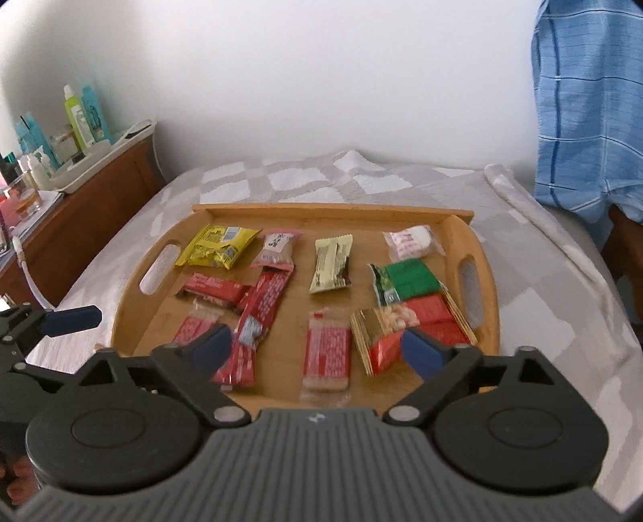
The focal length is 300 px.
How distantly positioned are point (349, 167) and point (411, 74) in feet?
0.67

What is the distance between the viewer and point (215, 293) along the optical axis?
27.6cm

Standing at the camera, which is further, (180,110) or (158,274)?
(180,110)

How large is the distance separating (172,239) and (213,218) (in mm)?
74

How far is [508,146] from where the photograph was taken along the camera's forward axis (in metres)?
0.45

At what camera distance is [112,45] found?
0.47 meters

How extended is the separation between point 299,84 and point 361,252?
14.50 inches

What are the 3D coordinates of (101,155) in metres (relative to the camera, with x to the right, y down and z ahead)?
(-0.455, -0.211, 0.485)

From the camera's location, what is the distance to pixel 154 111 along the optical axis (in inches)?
23.07

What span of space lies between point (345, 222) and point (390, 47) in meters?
0.33

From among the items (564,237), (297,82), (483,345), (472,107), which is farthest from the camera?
(297,82)

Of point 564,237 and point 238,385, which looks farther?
point 564,237

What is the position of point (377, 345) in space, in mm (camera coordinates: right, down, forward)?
(42, 64, 204)

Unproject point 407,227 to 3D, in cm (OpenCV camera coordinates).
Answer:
(10.4, -3.3, 33.7)

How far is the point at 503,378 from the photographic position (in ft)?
0.21

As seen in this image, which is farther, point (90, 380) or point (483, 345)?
point (483, 345)

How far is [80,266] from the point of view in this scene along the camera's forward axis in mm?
448

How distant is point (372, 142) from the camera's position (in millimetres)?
536

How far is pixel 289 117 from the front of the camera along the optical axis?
542 millimetres

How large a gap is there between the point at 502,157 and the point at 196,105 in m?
0.64

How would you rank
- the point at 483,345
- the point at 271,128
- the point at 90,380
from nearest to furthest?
the point at 90,380, the point at 483,345, the point at 271,128

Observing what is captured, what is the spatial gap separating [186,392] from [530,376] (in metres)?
0.10

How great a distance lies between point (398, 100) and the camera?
467mm
